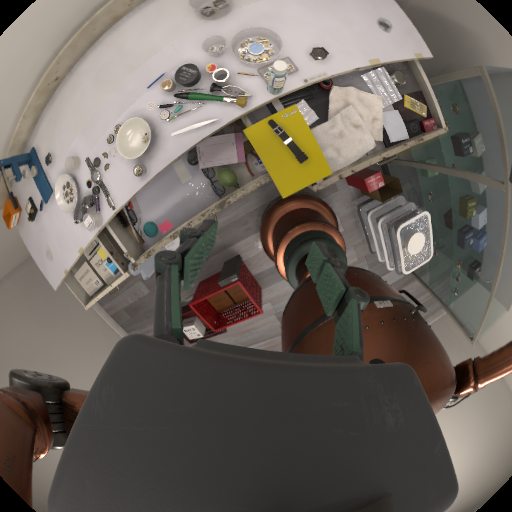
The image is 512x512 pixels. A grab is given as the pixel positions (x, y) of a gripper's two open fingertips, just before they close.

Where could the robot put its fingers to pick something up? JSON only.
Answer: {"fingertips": [[261, 84], [294, 81]]}

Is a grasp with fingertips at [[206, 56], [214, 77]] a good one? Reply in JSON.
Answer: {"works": false, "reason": "misses"}

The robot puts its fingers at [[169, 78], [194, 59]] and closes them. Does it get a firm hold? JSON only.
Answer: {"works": false, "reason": "slips"}

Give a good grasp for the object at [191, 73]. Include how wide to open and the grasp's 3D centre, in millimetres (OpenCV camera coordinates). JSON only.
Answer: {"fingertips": [[176, 87], [202, 67]], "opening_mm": 79, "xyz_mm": [-156, -421, 329]}

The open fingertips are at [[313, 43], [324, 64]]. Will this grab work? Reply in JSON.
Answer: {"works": true}

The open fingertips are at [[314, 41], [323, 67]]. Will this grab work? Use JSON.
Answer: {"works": true}

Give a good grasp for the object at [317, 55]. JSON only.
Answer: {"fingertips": [[314, 44], [323, 63]]}

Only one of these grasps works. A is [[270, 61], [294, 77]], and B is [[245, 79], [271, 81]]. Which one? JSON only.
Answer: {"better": "A", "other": "finger_hits_object"}

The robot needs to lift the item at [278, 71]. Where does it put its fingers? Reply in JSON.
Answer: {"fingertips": [[266, 69], [290, 74]]}

